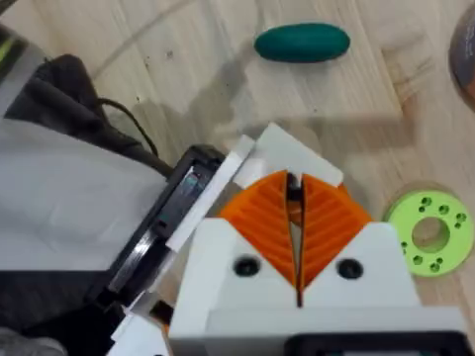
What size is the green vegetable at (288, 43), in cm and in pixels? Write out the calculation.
True span ≈ 9.1 cm
Opposite edges: (253, 43), (349, 43)
Span in the image = 349 − 253 = 96 px
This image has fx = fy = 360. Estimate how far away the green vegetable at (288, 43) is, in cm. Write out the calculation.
Depth = focal length × true span ÷ span in the image = 360 × 9.1 ÷ 96 = 34.1 cm
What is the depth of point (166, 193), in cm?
18.8
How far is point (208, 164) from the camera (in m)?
0.19
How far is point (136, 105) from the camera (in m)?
0.37
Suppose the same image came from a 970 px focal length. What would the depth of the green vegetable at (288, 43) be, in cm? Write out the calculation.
Depth = focal length × true span ÷ span in the image = 970 × 9.1 ÷ 96 = 91.9 cm
